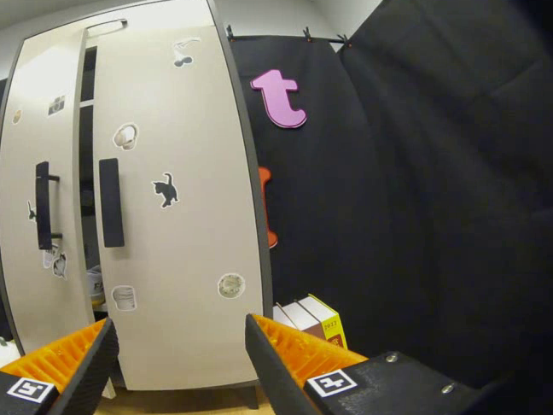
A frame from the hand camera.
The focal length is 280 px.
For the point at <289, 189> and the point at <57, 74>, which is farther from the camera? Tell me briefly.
the point at <289, 189>
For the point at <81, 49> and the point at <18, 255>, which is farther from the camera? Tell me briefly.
the point at <81, 49>
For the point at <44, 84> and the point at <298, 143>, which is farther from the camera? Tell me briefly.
the point at <298, 143>
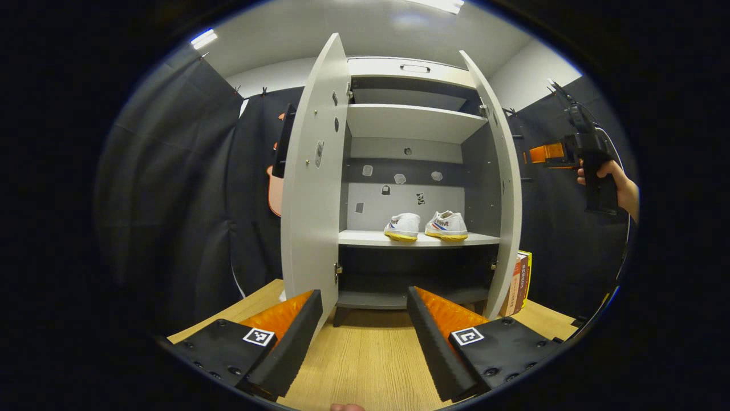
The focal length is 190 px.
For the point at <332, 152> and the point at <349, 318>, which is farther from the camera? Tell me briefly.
the point at <349, 318>
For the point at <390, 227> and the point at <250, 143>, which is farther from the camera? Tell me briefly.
the point at <250, 143>
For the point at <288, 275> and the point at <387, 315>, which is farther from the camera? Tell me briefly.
the point at <387, 315>
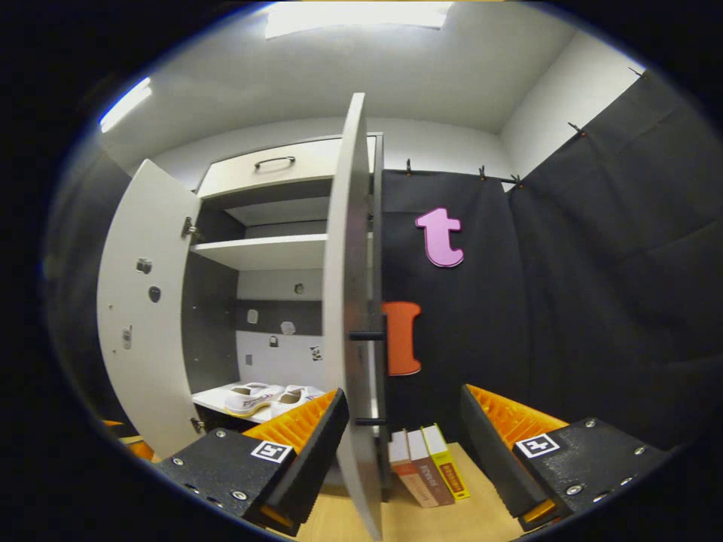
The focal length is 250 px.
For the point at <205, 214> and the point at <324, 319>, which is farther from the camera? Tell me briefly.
the point at <205, 214>
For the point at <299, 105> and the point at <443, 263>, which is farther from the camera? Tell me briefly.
the point at <299, 105>
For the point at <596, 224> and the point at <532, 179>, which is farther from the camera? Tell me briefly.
the point at <532, 179>
